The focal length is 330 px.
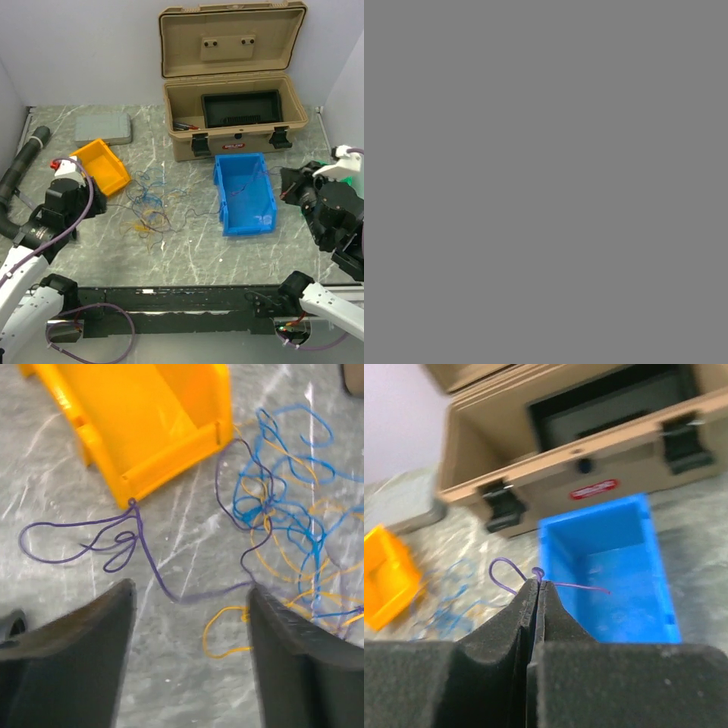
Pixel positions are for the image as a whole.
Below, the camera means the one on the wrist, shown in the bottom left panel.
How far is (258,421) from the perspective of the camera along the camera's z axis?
0.336m

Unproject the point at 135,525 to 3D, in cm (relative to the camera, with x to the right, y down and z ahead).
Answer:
(-4.1, -1.8, 29.7)

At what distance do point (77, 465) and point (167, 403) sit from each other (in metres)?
0.102

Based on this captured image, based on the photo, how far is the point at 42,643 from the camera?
0.261 feet

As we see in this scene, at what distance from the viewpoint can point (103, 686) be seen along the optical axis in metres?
0.104

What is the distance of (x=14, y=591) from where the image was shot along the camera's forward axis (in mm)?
270

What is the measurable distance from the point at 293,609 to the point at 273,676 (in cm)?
25.0

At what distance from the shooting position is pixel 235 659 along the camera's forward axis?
1.000ft

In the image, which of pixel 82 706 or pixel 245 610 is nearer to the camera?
pixel 82 706

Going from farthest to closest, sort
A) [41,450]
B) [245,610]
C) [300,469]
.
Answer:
[300,469]
[245,610]
[41,450]

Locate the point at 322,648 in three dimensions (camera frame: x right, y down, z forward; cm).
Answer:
(3.3, 2.4, 7.3)

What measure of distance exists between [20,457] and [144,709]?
23.7 cm

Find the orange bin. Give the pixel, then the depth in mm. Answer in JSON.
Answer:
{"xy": [142, 417], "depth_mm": 306}

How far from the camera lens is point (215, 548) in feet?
1.022

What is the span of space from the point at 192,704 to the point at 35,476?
0.240 metres

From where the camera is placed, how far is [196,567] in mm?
305

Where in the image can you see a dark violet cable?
(134, 535)

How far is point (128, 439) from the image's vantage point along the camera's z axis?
0.986ft

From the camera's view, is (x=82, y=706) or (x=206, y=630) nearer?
(x=82, y=706)
